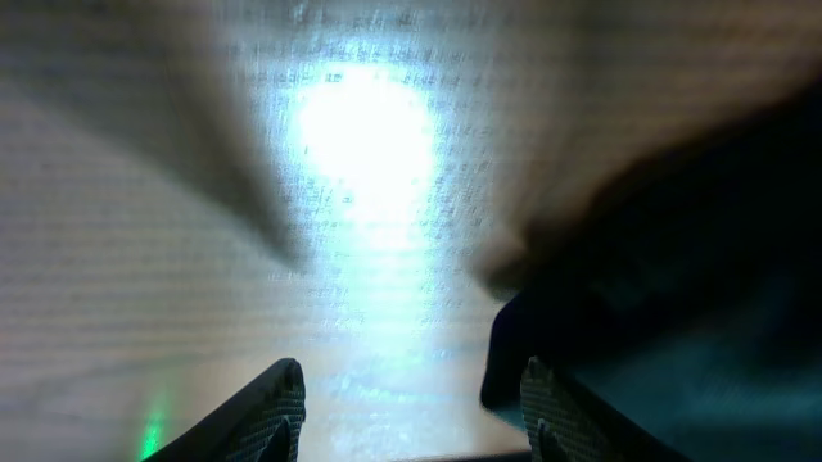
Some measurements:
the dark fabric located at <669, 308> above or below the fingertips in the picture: Above.
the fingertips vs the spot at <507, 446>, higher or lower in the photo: Higher.
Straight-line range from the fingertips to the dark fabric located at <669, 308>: 6.6 cm.
